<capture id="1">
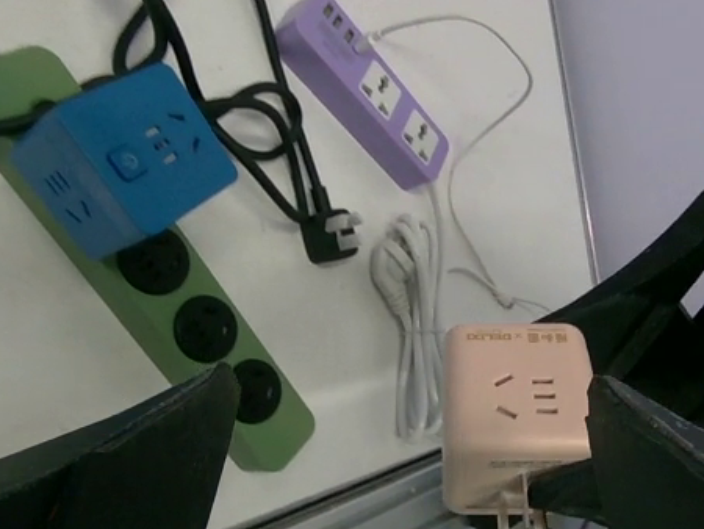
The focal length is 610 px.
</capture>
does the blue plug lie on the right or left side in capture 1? left
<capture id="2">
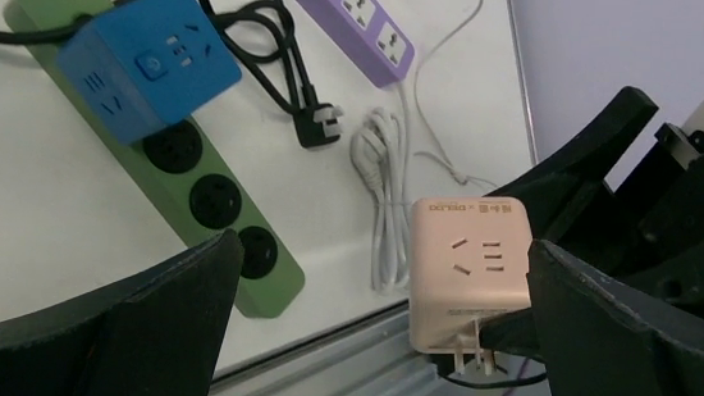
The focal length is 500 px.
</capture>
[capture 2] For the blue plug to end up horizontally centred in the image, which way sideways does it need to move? right
